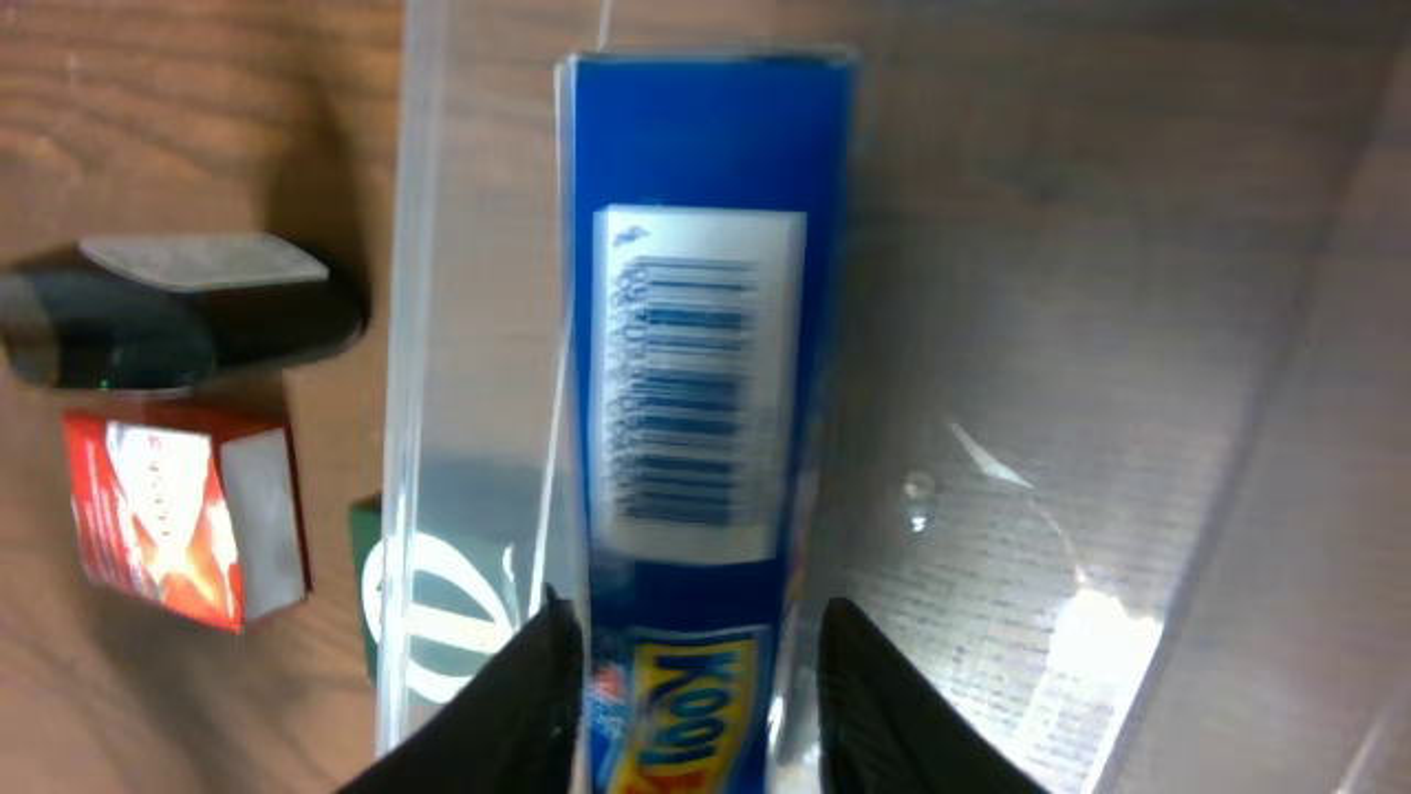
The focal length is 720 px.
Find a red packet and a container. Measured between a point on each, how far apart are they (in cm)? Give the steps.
Red packet: at (179, 470), depth ~ 23.2 cm
Container: at (1110, 530), depth ~ 15.5 cm
Offset in the image plane ~ 26.0 cm
Depth offset = 23.2 - 15.5 = 7.7 cm
Straight-line distance = sqrt(offset in the image plane**2 + depth offset**2) = sqrt(26.0**2 + 7.7**2) = 27.1 cm
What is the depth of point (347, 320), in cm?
22.0
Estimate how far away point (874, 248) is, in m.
0.161
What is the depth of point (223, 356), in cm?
18.4
